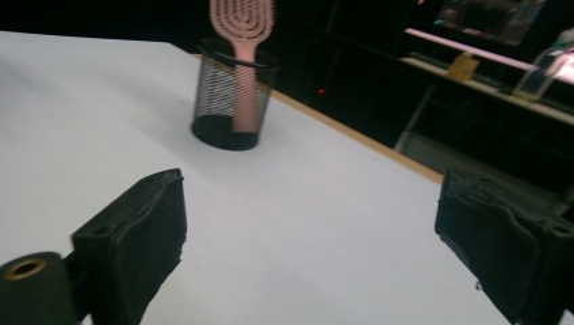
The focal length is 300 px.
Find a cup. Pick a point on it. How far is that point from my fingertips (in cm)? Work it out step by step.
Where the fingertips would meet: pixel (309, 179), depth ≈ 11.2 cm
Cup: pixel (233, 102), depth ≈ 30.2 cm
Forward = object depth − fingertip depth = 30.2 − 11.2 = 19.0 cm
Right of the fingertips ≈ -6.3 cm
Down from the fingertips ≈ -6.8 cm
Straight-line distance = √(forward² + right² + down²) = √(19.0² + (-6.3)² + (-6.8)²) = 21.1 cm
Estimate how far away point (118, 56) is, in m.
0.48
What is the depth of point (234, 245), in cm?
21.3
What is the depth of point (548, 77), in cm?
103.2
